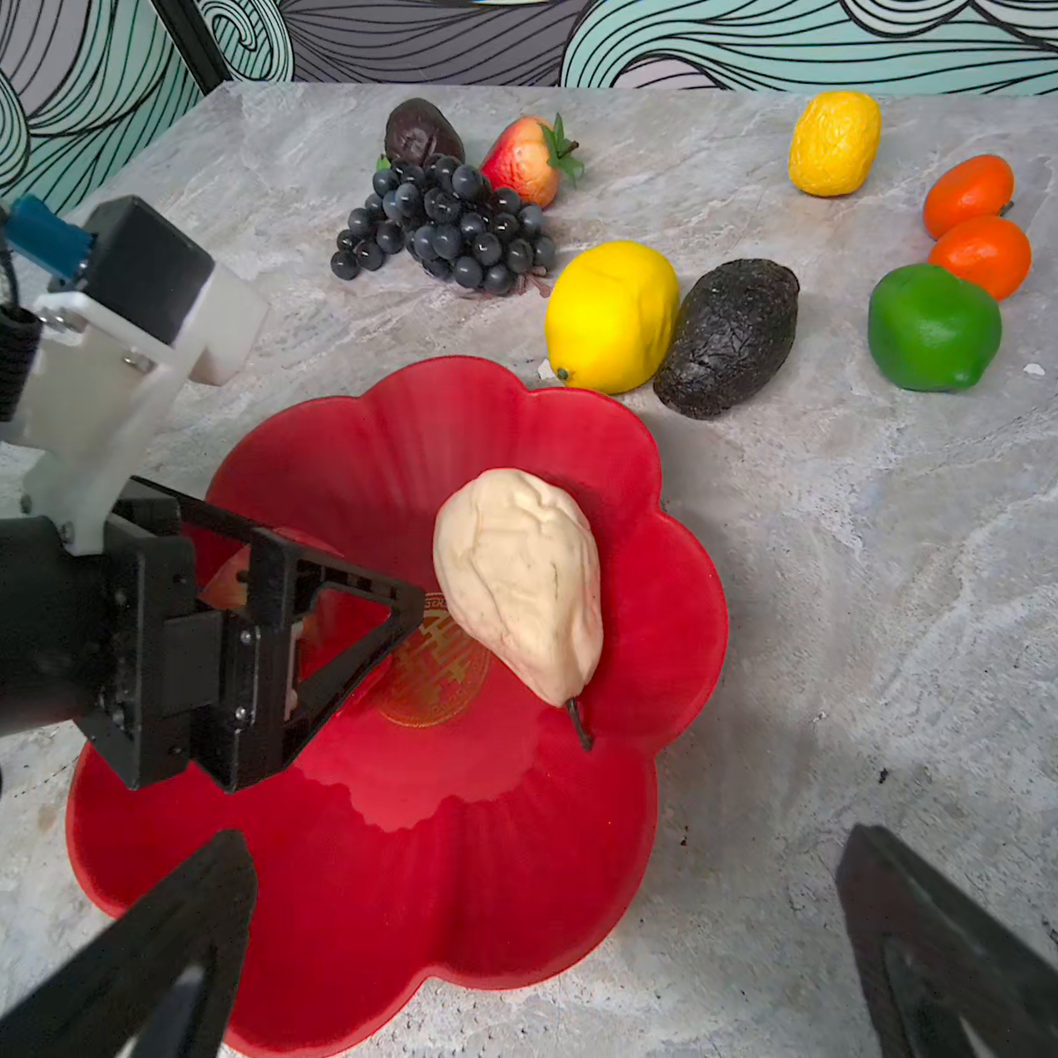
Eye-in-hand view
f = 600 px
<question>Reading the picture upward from its lower edge, which comes last, the avocado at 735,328 or the strawberry at 530,160?</question>
<answer>The strawberry.</answer>
<question>After rotating the image 360 degrees, does the avocado appear to the left of the strawberry at 530,160?</question>
<answer>No.</answer>
<question>Which direction, left or right in the image, do you nudge the avocado to move it nearer the strawberry at 530,160?</question>
<answer>Left.</answer>
<question>If this picture were rotated 90 degrees clockwise, which of the strawberry at 530,160 or the avocado would be further left?</question>
<answer>The avocado.</answer>
